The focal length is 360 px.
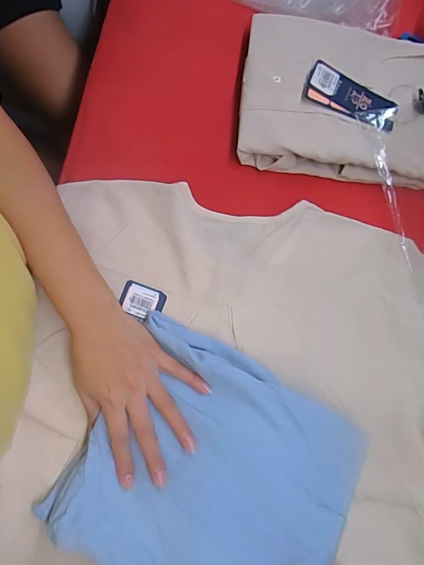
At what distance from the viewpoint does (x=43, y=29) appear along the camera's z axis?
1.831 feet

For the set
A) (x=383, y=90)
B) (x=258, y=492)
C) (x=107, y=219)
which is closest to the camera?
(x=258, y=492)

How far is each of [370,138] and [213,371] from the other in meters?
0.33

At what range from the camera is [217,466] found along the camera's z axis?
1.182ft

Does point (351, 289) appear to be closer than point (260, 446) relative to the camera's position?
No

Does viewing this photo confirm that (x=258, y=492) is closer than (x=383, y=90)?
Yes

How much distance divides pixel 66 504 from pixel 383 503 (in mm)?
306

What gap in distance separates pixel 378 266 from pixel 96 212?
33.8 cm

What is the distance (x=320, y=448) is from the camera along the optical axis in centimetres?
36.1

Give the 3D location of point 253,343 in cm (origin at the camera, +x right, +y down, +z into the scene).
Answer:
(4.3, 6.3, 41.3)

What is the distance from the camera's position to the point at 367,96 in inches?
17.49

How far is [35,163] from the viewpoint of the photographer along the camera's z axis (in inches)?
12.16

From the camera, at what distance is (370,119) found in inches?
16.98

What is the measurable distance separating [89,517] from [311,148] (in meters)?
0.44

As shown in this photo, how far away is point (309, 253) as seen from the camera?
17.08 inches

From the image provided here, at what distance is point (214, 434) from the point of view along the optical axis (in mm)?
367

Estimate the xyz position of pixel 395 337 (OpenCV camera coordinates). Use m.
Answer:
(0.203, 0.057, 0.439)

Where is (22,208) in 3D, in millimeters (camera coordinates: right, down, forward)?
(-168, -67, 300)

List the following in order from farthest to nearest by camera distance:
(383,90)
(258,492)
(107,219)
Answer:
(383,90) > (107,219) > (258,492)

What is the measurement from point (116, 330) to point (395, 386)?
0.31m

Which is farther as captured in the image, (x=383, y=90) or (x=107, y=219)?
(x=383, y=90)

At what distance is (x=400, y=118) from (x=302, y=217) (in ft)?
0.60

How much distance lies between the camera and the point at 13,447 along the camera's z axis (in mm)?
358
